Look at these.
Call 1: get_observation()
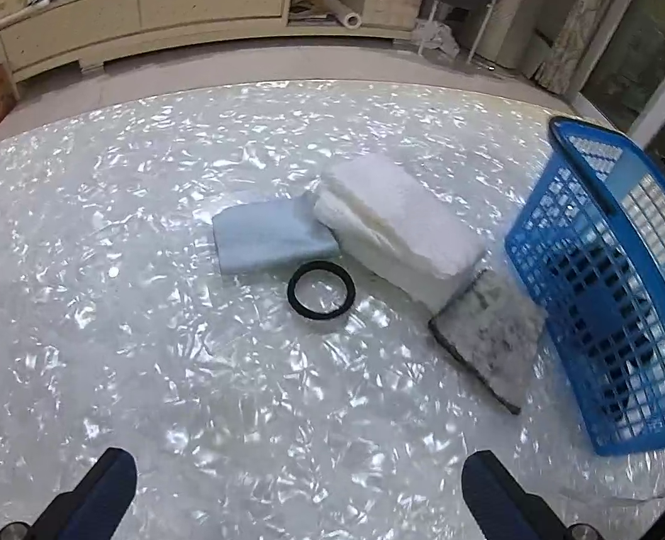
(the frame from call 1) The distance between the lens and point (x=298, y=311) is 26 cm.
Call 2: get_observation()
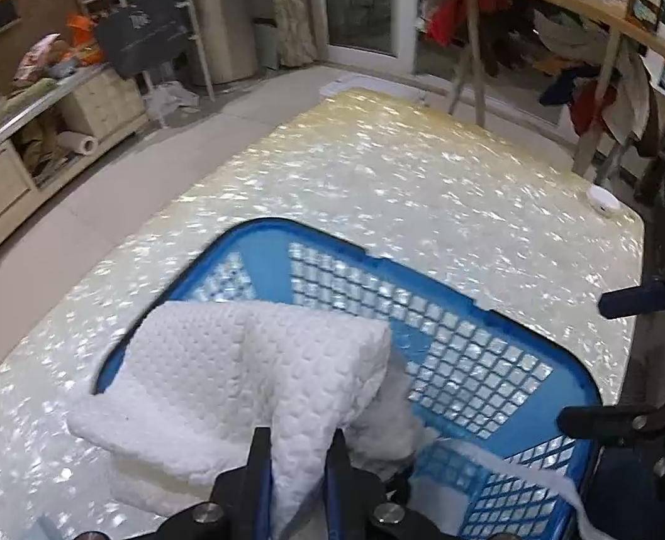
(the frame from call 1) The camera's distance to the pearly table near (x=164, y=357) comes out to 23 cm.
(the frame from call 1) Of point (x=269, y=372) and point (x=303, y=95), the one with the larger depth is point (x=303, y=95).
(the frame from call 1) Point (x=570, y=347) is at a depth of 27 cm.
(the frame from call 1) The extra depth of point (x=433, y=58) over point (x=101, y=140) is 131 cm.
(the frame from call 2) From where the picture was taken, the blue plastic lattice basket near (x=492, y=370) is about 24 cm away.
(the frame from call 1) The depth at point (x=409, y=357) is 26 cm.
